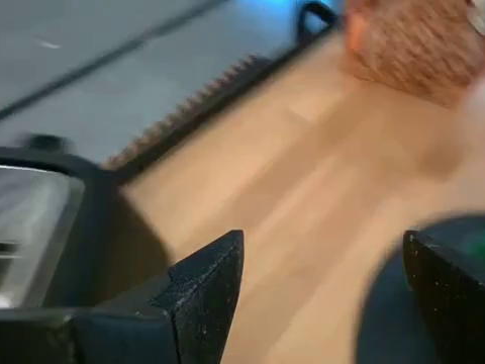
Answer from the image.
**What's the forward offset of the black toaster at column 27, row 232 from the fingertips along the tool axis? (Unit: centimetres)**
4.9 centimetres

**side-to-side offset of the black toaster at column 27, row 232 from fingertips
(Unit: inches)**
left 5.7 inches

